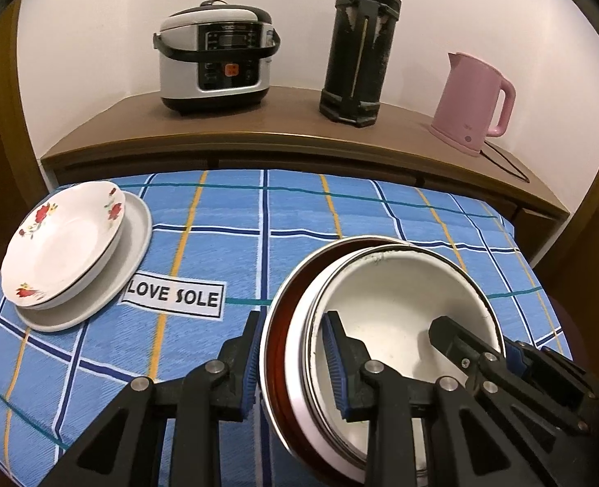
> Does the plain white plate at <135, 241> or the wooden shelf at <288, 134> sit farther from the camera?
The wooden shelf.
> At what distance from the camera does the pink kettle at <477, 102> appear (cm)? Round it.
38 cm.
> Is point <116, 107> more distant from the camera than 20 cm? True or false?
True.
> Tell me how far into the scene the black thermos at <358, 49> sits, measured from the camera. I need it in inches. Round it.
12 in.
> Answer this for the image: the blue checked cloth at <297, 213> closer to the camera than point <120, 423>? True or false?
False.
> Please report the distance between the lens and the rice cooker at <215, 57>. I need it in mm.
290 mm.
